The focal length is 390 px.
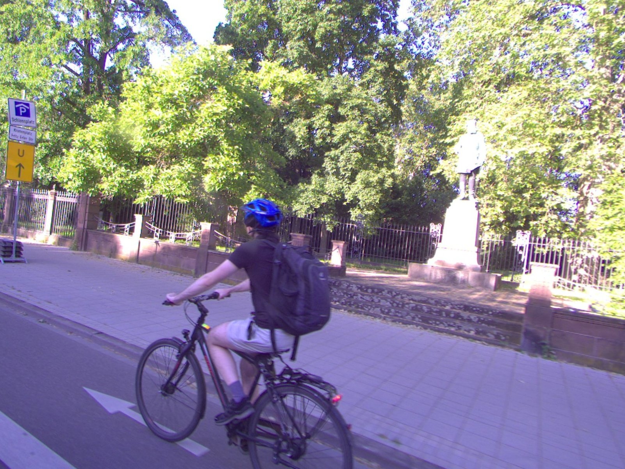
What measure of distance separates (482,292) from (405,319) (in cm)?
476

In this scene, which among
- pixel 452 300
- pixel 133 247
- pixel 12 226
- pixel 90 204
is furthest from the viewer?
pixel 12 226

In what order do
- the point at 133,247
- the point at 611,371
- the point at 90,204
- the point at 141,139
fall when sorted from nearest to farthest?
the point at 611,371 < the point at 141,139 < the point at 133,247 < the point at 90,204

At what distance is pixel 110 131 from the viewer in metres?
11.0

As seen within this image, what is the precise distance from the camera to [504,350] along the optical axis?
261 inches

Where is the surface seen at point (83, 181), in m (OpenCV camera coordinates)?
(-6.88, -1.52, 11.29)

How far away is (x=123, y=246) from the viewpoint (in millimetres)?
12297

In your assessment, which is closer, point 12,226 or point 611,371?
point 611,371

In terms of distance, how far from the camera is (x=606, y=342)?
6134 mm

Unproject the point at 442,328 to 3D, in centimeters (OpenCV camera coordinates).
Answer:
(252, 176, 760)

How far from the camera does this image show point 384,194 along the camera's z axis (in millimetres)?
26112

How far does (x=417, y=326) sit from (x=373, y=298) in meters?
1.45

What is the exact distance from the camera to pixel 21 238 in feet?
49.9

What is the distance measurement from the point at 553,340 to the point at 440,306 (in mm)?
2285

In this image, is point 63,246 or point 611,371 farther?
point 63,246

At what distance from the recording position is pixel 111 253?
41.3 ft

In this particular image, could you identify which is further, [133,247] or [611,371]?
[133,247]

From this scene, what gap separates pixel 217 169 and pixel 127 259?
476cm

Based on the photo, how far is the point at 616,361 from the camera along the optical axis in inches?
239

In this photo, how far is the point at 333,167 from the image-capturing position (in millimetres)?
23784

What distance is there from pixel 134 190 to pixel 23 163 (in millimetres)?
2948

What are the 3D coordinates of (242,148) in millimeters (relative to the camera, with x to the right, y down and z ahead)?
(-1878, -2215, 10368)

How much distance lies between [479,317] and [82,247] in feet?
41.9
